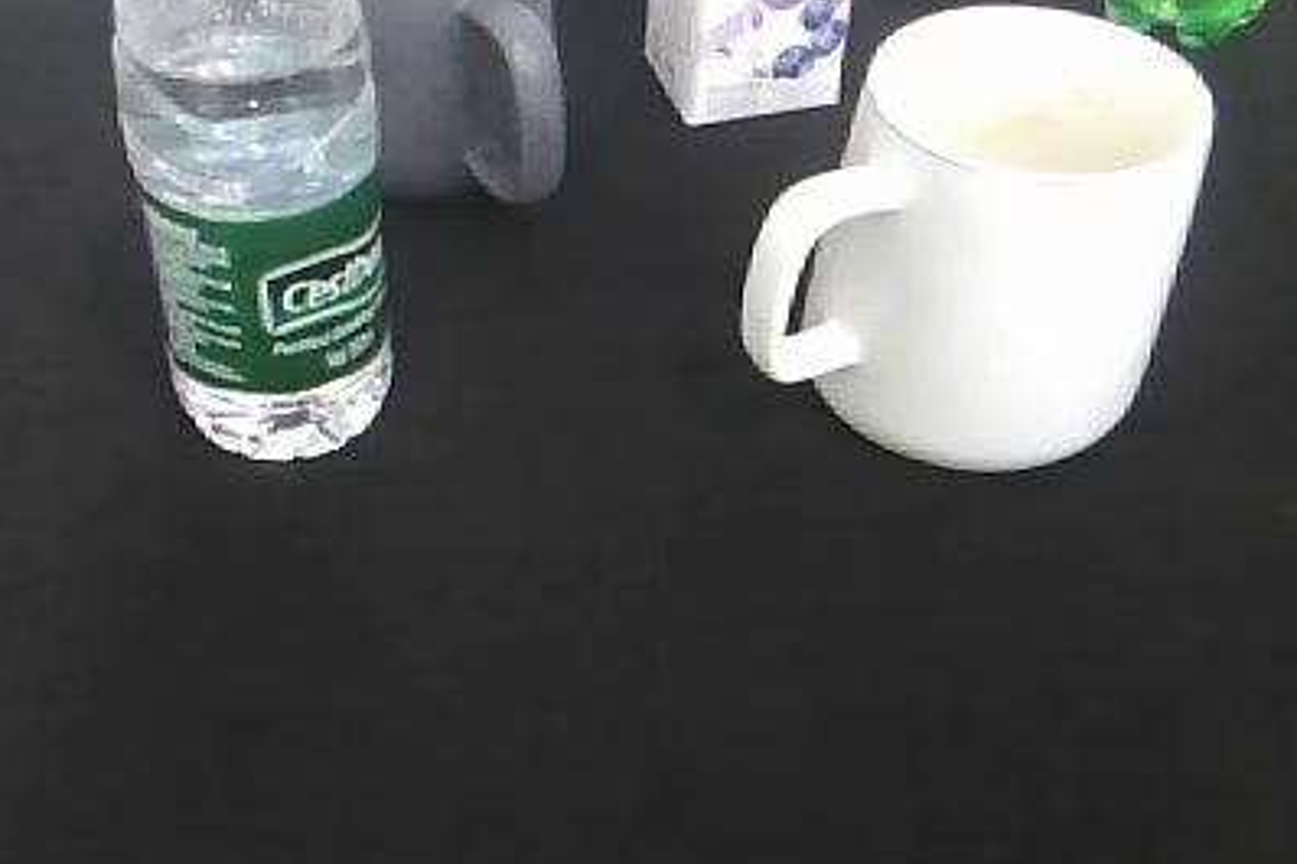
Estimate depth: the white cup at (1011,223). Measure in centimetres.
36.9 centimetres.
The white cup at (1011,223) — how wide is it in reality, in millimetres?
It's about 94 millimetres across.
